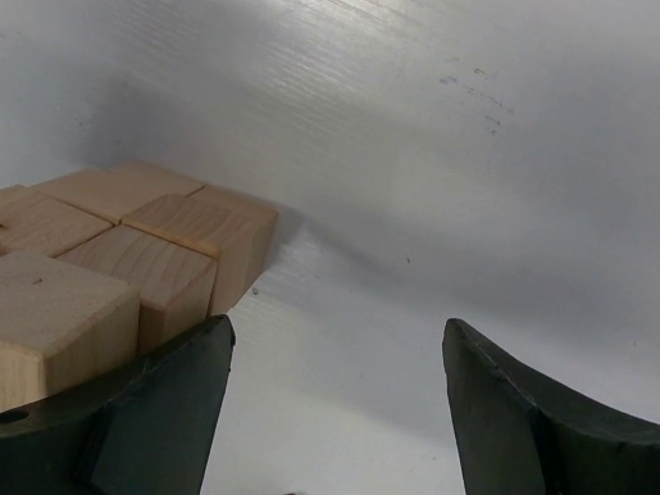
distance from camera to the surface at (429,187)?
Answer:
Roughly 18.0 cm from the viewpoint.
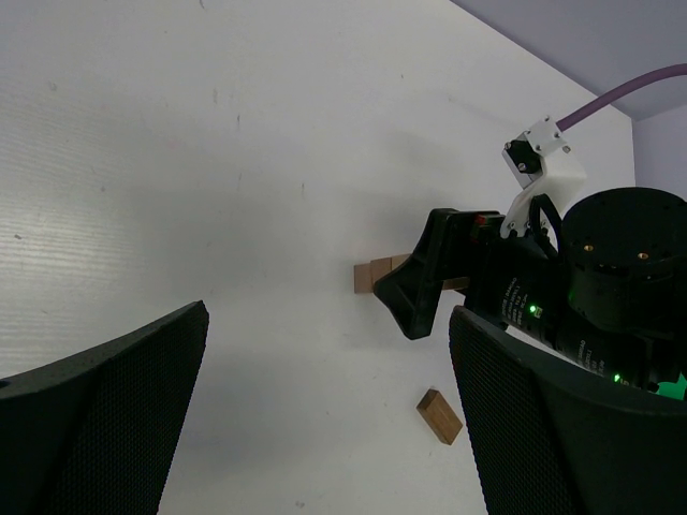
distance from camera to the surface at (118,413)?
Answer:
Roughly 9.2 cm from the viewpoint.
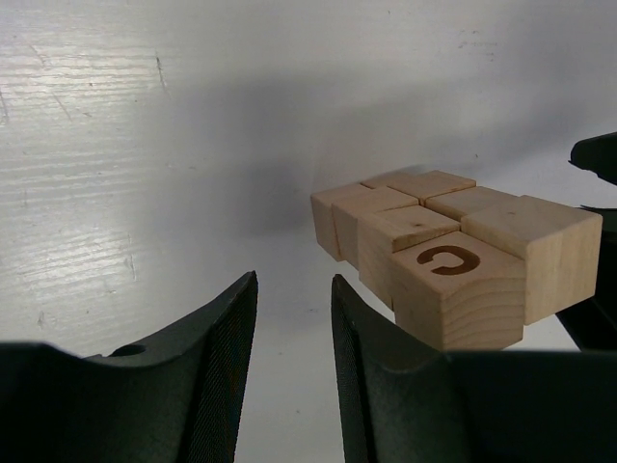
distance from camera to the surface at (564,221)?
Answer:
Roughly 11.4 cm from the viewpoint.
